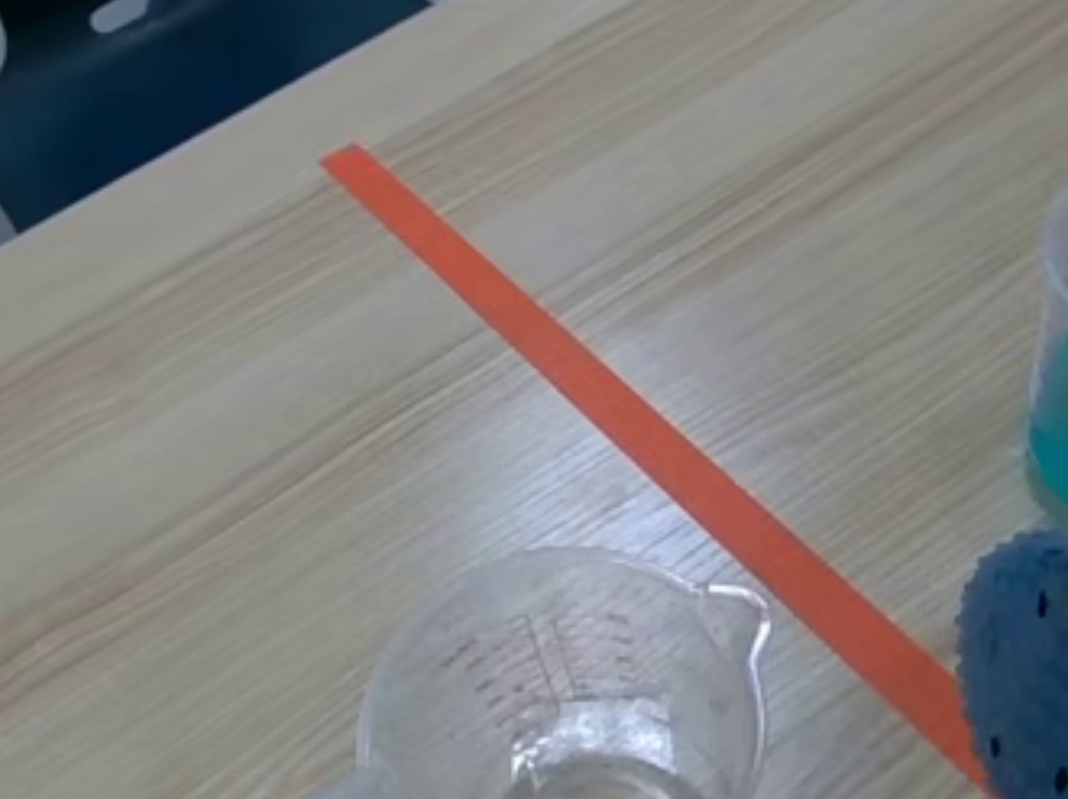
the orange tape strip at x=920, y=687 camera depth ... 36.2 cm
